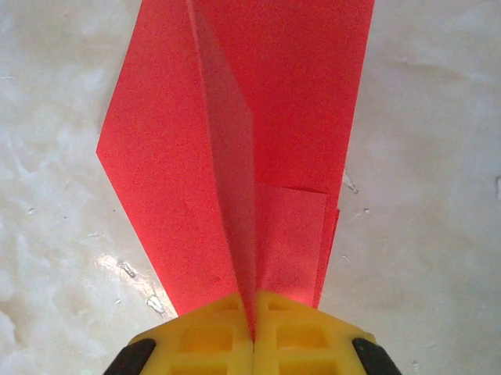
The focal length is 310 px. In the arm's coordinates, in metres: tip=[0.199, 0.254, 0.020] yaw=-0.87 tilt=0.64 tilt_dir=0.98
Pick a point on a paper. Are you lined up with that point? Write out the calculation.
Paper: at (223, 142)
Where the gripper would land if it went straight down: (259, 299)
Offset right in the image: about -0.012 m
Offset up in the image: about 0.056 m
Image right, in the arm's axes = (cos(yaw), sin(yaw)) = (cos(-0.87), sin(-0.87)) = (0.645, -0.764)
Image up, in the arm's axes = (-sin(yaw), cos(yaw)) = (0.764, 0.645)
Move = offset right * image right + offset up * image up = -0.012 * (0.645, -0.764) + 0.056 * (0.764, 0.645) = (0.035, 0.045) m
Target = tip + move = (0.199, 0.254) + (0.035, 0.045) = (0.234, 0.299) m
Length of the move = sqrt(0.035^2 + 0.045^2) = 0.057 m
Lined up (within 0.02 m)? 0.057 >= 0.02, so no
